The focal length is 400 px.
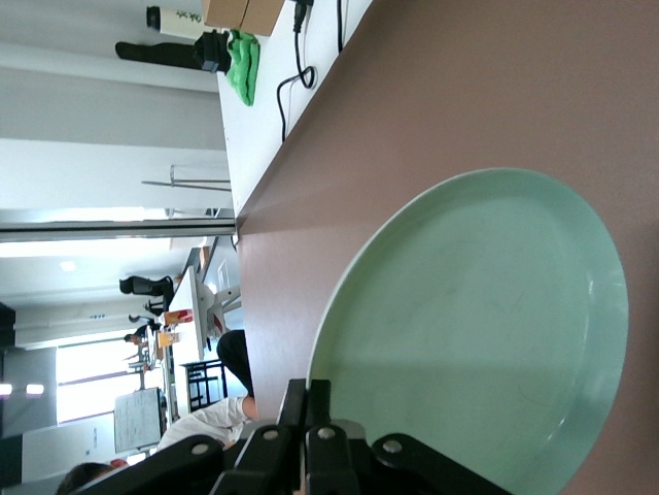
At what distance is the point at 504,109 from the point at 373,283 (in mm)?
234

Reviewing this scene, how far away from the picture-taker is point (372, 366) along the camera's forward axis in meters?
0.178

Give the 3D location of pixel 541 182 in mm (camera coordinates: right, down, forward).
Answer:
(90, -30, 172)

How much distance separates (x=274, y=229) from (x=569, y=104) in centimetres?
64.1

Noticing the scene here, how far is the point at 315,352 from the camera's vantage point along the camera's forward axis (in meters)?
0.160

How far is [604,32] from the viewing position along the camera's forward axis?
25.1 cm

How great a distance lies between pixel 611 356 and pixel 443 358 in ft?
0.278

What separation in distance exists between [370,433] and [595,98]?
252 millimetres

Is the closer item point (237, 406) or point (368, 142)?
point (368, 142)

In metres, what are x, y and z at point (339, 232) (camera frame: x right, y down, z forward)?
(0.010, -0.028, 0.586)

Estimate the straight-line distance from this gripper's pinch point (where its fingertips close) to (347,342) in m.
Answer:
0.029

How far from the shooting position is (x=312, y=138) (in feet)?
2.126

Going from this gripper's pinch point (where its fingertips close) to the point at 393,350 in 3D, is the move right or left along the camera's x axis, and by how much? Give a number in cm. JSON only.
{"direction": "right", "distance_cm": 3.8}

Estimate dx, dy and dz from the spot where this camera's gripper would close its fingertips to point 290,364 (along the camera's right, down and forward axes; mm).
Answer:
(-74, 164, 638)

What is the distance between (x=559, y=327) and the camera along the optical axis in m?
0.199

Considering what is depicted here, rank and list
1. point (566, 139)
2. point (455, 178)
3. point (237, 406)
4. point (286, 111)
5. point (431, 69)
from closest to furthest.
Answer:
point (455, 178), point (566, 139), point (431, 69), point (286, 111), point (237, 406)

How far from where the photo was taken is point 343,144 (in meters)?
0.561

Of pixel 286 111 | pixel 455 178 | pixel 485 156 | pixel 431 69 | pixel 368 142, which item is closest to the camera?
pixel 455 178

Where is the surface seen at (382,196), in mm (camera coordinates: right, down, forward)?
(60, -67, 482)

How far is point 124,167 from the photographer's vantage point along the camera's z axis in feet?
7.895

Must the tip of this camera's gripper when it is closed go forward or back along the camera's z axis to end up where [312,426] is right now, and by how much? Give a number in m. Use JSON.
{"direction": "back", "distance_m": 0.041}

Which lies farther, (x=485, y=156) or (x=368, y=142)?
(x=368, y=142)

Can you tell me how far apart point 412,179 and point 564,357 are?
0.871 feet

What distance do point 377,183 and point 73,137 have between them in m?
2.290

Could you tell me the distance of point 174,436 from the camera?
1.379 metres

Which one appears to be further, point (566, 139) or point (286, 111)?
point (286, 111)

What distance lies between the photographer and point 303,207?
0.700m
